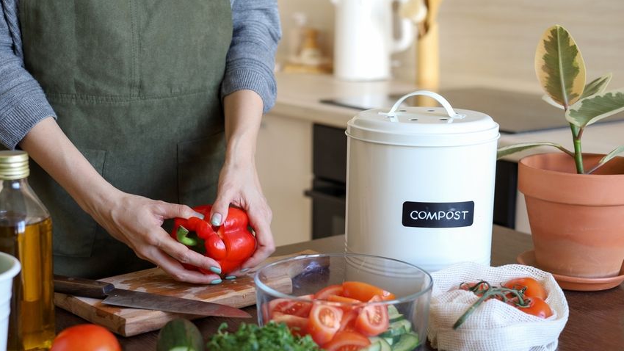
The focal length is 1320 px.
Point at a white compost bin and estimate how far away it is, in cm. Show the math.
Location: (421, 183)
Endpoints: (418, 91), (426, 270)
Apparent span = √((426 - 418)² + (270 - 91)²) = 179 px
Physical span ≈ 22.9 cm
Distance from the camera = focal length × physical span / apparent span = 1320 × 22.9 / 179 = 168.9 cm
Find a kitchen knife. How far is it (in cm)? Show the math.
Location: (142, 298)
Endpoints: (54, 283), (251, 316)
Apparent span = √((251 - 54)² + (316 - 283)²) = 200 px
Physical span ≈ 25.2 cm
Distance from the camera = focal length × physical span / apparent span = 1320 × 25.2 / 200 = 166.3 cm
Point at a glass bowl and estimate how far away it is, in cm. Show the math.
Location: (350, 307)
Endpoints: (255, 283), (426, 326)
Apparent span = √((426 - 255)² + (326 - 283)²) = 176 px
Physical span ≈ 20.0 cm
Distance from the camera = focal length × physical span / apparent span = 1320 × 20.0 / 176 = 150.0 cm
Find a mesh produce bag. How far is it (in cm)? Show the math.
Location: (492, 319)
Endpoints: (431, 308), (561, 329)
Apparent span = √((561 - 431)² + (329 - 308)²) = 132 px
Physical span ≈ 15.4 cm
Distance from the camera = focal length × physical span / apparent span = 1320 × 15.4 / 132 = 154.0 cm
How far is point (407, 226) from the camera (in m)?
1.685
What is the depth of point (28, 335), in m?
1.514
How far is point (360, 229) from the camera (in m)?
1.730
